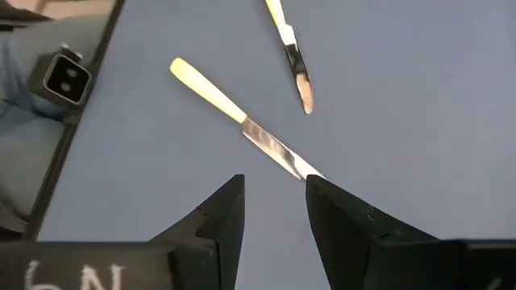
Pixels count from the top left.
gripper approach offset of the blade at [260, 137]:
14.1 centimetres
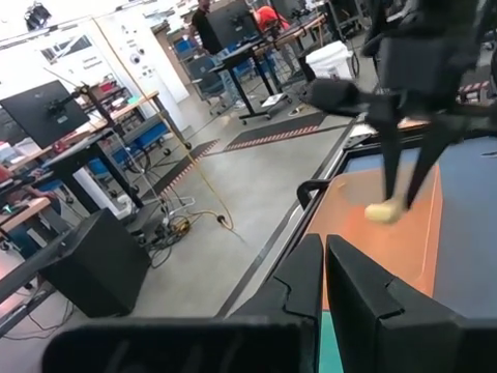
gripper approach offset of the orange bin at [401, 244]:
34.5 centimetres
